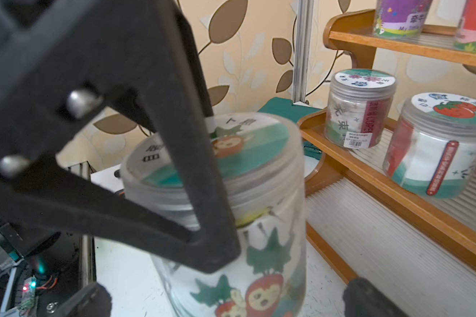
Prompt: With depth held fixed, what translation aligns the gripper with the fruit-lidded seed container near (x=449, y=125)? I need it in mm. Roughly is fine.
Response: Right 216 mm and up 10 mm.

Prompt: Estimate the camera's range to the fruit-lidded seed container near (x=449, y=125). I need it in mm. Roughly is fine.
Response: 232 mm.

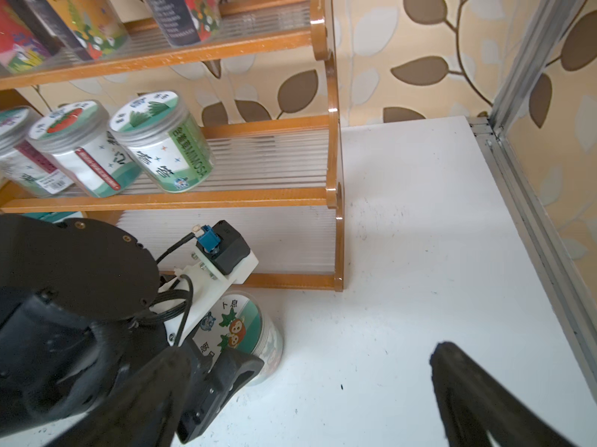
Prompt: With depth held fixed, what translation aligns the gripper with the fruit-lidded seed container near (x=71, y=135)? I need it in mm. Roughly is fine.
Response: Left 263 mm and up 41 mm.

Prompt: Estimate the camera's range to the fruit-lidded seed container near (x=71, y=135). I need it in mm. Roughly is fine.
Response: 279 mm.

